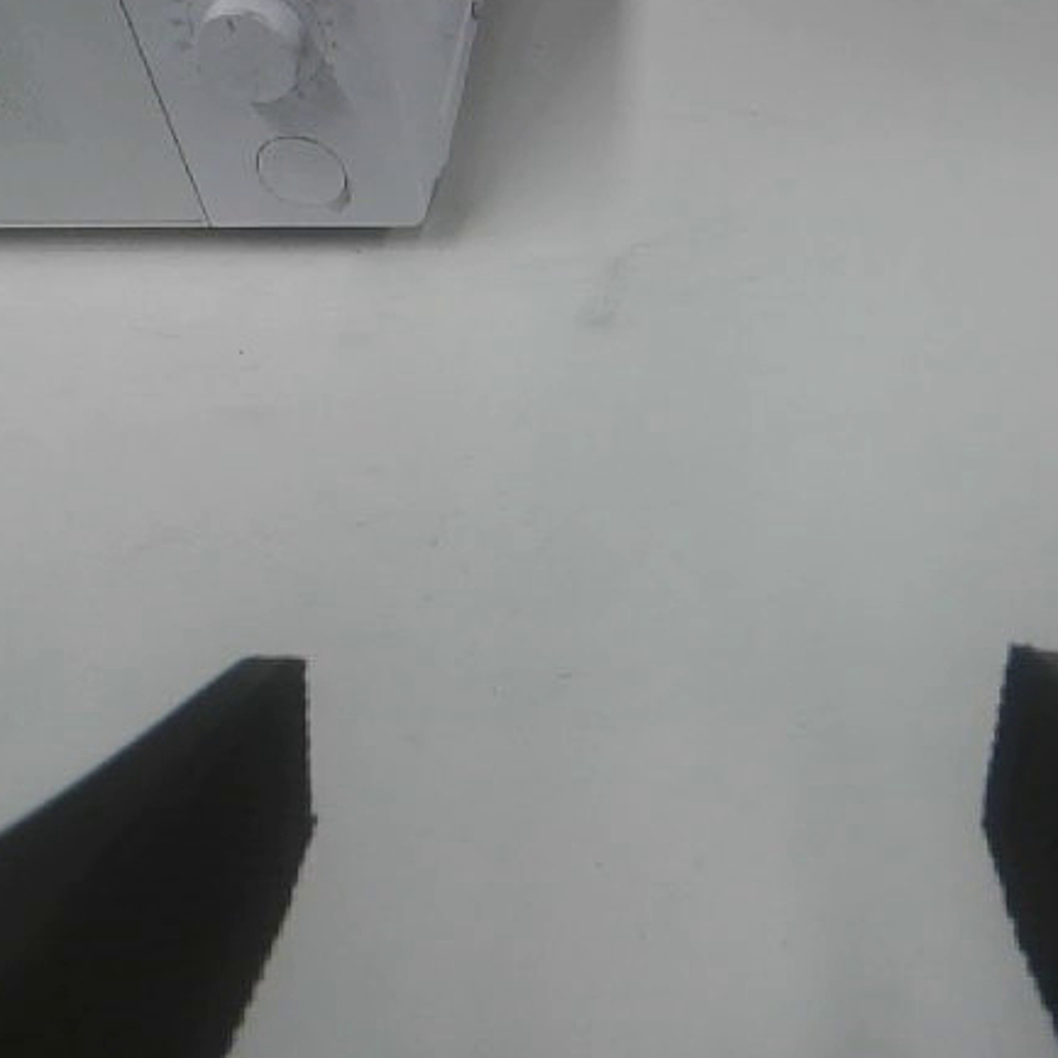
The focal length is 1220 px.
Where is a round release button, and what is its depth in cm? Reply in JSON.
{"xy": [299, 172], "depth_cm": 50.1}
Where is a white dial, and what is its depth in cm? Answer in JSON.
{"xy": [250, 42], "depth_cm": 43.7}
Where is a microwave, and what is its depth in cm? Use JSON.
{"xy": [98, 54], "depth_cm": 46.4}
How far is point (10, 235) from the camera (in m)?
0.550
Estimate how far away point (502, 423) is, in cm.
47.3
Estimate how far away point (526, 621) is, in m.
0.415
